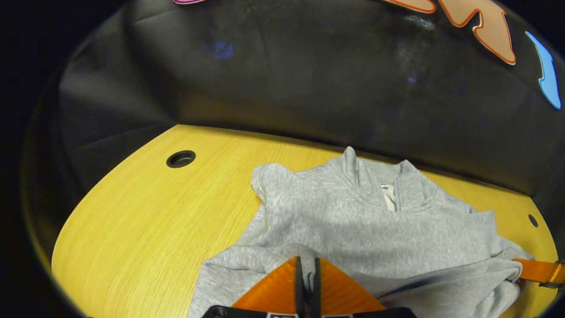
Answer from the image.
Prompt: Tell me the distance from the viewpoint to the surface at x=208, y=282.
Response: 120 mm

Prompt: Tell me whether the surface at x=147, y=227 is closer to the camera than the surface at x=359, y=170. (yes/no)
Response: yes

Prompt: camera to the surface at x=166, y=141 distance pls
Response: 335 mm

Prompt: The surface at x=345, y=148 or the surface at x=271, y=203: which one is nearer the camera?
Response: the surface at x=271, y=203

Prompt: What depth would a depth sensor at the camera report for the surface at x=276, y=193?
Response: 204 mm

